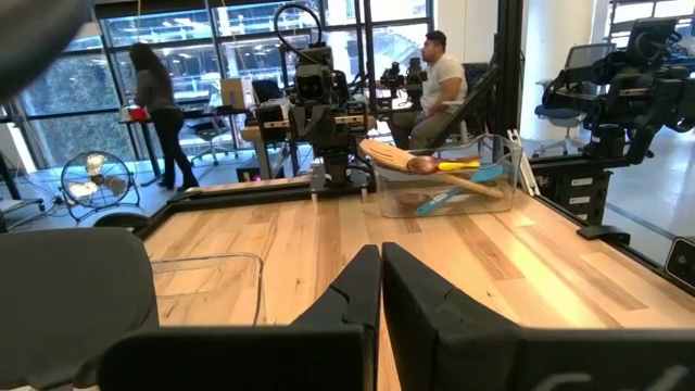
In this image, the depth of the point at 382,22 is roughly 407 cm.
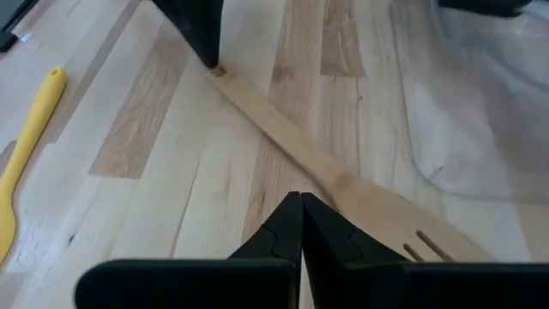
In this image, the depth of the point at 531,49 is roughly 24 cm.
